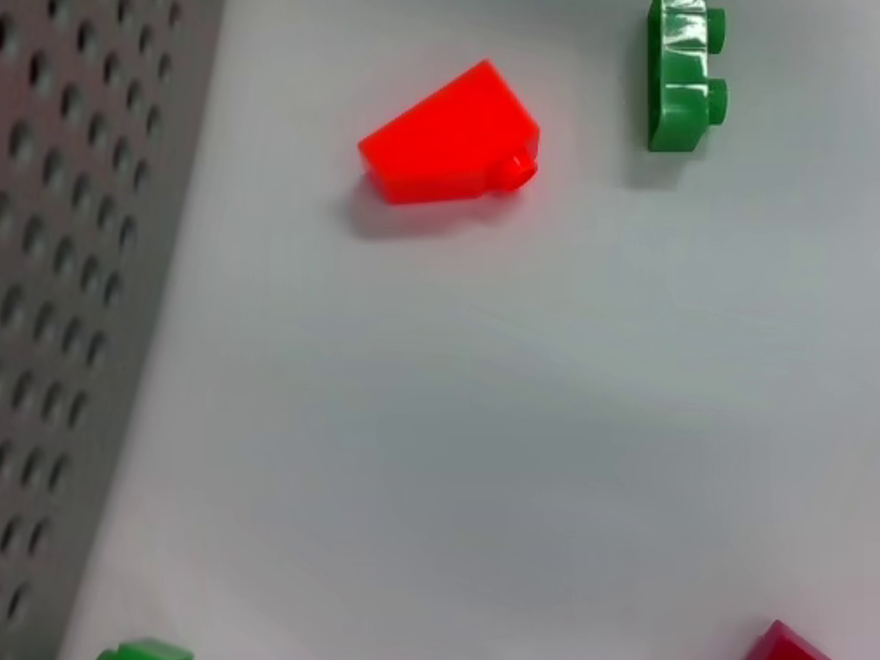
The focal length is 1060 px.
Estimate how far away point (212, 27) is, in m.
0.212
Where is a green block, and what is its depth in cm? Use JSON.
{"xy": [688, 98], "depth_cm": 20.8}
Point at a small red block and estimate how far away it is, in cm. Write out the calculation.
Pixel: (467, 142)
Endpoints: (386, 199), (525, 108)
Span in pixels = √((525 - 386)² + (199 - 108)²) = 166 px
Real span ≈ 3.3 cm
Depth = focal length × real span / span in pixels = 1060 × 3.3 / 166 = 21.1 cm
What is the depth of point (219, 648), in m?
0.201
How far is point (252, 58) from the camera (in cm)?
23.0
